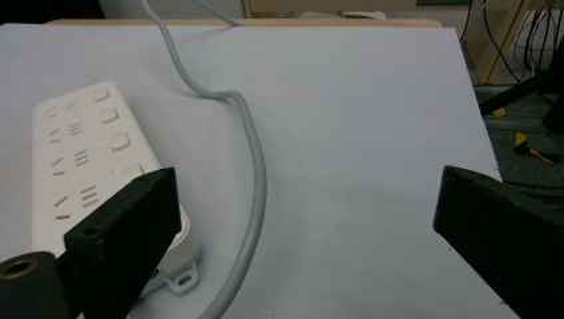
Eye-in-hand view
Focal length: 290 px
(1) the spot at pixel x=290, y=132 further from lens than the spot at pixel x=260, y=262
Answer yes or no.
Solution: yes
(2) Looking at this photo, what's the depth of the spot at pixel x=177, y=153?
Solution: approx. 22.8 centimetres
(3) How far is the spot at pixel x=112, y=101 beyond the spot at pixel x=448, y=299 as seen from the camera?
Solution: approx. 10.9 centimetres
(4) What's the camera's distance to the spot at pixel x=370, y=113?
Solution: approx. 24.2 centimetres
